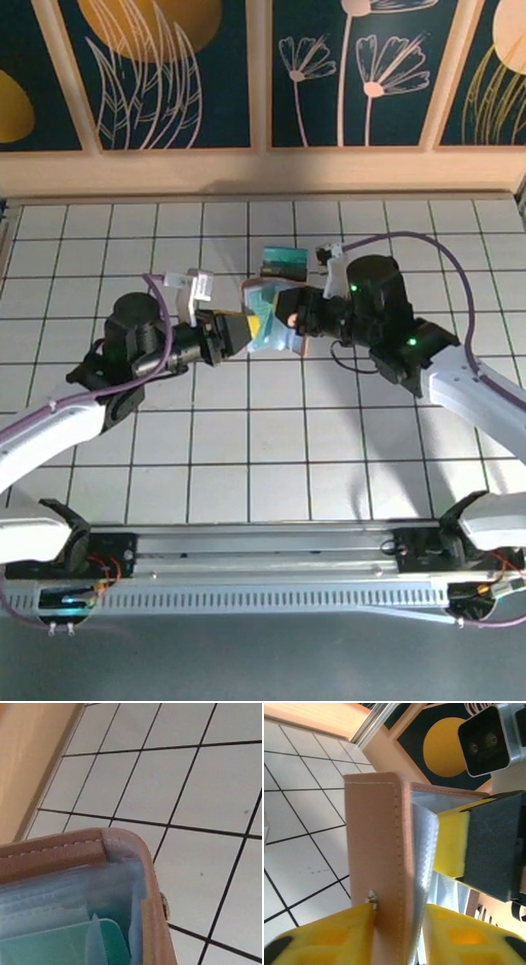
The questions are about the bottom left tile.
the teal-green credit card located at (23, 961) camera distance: 3.8 in.
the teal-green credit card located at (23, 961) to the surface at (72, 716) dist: 28.0 in.
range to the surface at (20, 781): 29.2 in.
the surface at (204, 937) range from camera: 14.0 in.
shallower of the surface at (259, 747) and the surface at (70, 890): The surface at (70, 890).
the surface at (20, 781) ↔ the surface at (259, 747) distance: 18.6 in.
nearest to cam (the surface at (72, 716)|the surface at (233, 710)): The surface at (233, 710).
